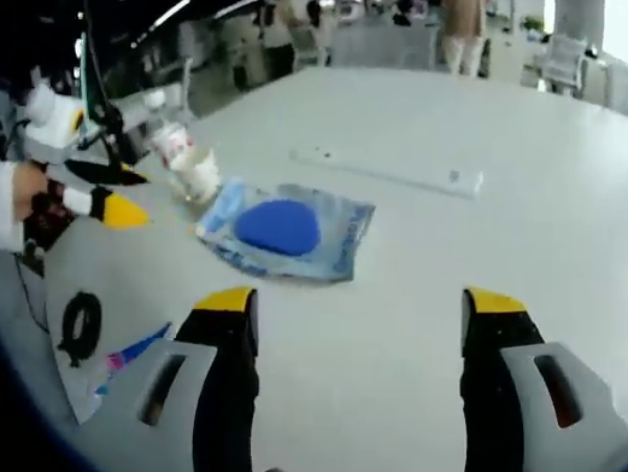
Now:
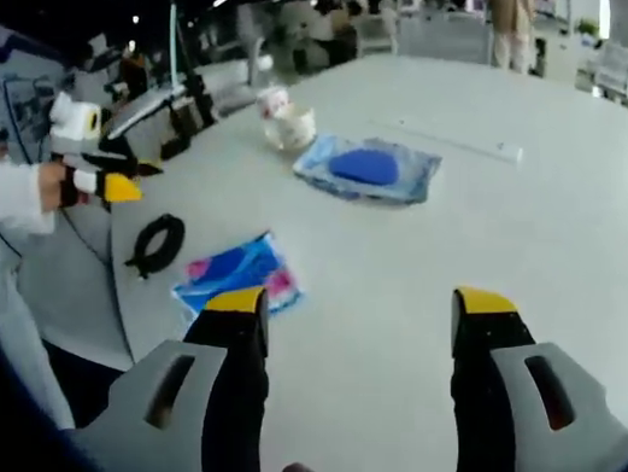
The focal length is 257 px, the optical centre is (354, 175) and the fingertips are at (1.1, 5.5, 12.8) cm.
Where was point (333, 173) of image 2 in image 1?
[239, 238]
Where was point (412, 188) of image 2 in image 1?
[337, 259]
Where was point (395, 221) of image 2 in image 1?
[317, 303]
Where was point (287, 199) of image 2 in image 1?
[191, 275]
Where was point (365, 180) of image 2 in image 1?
[277, 249]
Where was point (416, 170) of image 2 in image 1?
[342, 229]
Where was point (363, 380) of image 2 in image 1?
out of view
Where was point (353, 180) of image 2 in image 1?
[262, 249]
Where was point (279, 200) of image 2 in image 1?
[183, 277]
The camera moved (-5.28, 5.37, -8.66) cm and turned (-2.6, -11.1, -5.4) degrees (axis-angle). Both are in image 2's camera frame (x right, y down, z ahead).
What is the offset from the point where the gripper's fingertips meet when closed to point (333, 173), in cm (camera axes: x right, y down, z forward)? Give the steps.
Match in image 1: (239, 238)
Lens distortion: too large to triangulate
Depth ≈ 38.0 cm
Right of the camera = (x - centre x) · depth / focal length = (333 - 354) · 38.0 / 257 = -3.1 cm
Down from the camera = (y - centre y) · depth / focal length = (173 - 175) · 38.0 / 257 = -0.3 cm
From the fingertips = (right, down, depth) - fingertips = (-3.1, -0.3, 38.0) - (1.1, 5.5, 12.8) = (-4.2, -5.8, 25.2) cm
Between the fingers? no
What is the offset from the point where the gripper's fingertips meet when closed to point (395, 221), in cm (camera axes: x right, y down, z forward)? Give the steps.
Match in image 1: (317, 303)
Lens distortion: too large to triangulate
Depth ≈ 30.0 cm
Right of the camera ≈ 5.0 cm
Down from the camera ≈ 5.5 cm
From the fingertips = (right, down, depth) - fingertips = (5.0, 5.5, 30.0) - (1.1, 5.5, 12.8) = (3.9, 0.0, 17.2) cm
Between the fingers? no
